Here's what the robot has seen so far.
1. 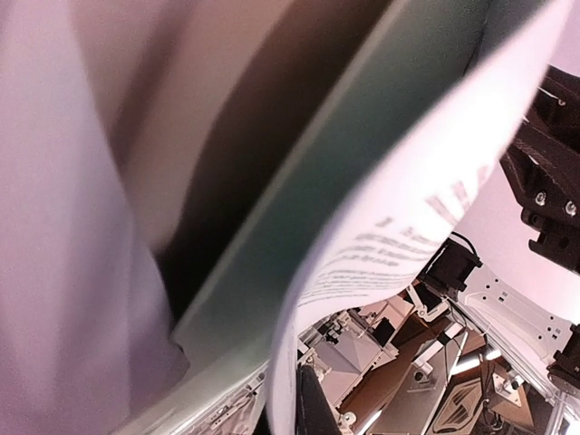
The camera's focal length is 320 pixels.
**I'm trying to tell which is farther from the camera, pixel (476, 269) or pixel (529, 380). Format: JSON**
{"estimate": "pixel (529, 380)"}

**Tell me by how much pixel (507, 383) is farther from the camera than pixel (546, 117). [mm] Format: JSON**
{"estimate_mm": 615}

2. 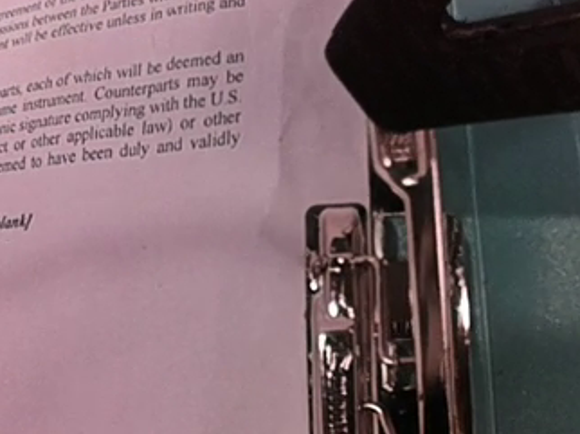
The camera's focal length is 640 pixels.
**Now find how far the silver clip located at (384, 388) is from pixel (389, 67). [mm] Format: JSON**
{"estimate_mm": 47}

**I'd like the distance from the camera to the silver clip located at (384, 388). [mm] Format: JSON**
{"estimate_mm": 93}

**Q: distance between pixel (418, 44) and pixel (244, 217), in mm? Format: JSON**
{"estimate_mm": 50}

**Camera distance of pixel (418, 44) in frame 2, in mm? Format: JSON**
{"estimate_mm": 73}

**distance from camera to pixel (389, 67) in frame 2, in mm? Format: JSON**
{"estimate_mm": 76}

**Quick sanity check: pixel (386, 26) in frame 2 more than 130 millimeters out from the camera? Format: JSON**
{"estimate": false}

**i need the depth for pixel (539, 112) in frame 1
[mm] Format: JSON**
{"estimate_mm": 102}

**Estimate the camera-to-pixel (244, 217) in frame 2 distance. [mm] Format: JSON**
{"estimate_mm": 113}

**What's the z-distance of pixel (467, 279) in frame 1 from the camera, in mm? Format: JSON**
{"estimate_mm": 454}

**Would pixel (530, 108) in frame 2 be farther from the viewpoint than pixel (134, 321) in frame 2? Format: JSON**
{"estimate": false}

